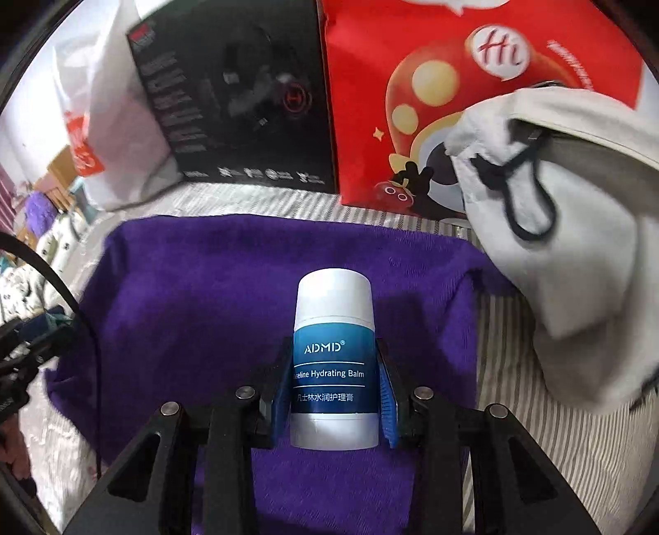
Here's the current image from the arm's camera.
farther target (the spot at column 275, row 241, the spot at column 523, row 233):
spot at column 275, row 241
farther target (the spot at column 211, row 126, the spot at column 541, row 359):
spot at column 211, row 126
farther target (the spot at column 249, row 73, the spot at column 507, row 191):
spot at column 249, row 73
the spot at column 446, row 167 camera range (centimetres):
14.7
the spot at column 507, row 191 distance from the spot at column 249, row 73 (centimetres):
19.6
